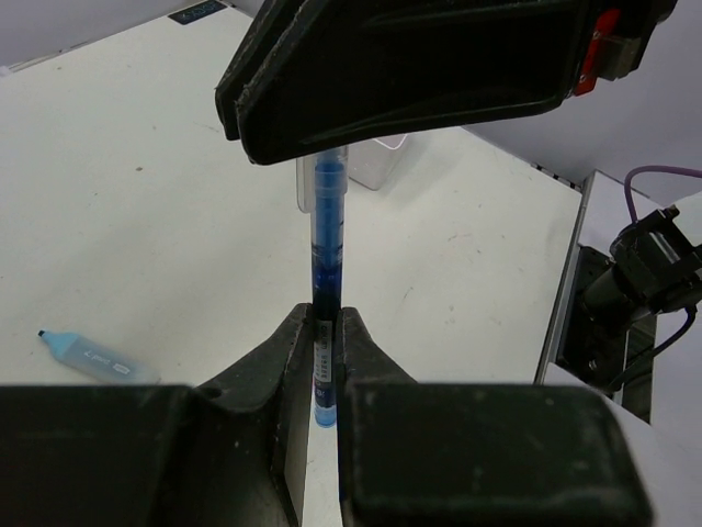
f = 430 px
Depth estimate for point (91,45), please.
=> 58 centimetres from the camera.
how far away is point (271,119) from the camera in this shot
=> Approximately 9 centimetres.
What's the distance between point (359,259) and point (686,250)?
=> Around 31 centimetres, point to point.
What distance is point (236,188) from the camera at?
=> Its depth is about 49 centimetres.
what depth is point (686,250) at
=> It's 38 centimetres away.
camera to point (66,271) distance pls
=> Approximately 39 centimetres.
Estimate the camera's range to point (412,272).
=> Point (412,272) sits about 48 centimetres away.
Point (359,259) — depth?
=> 48 centimetres.
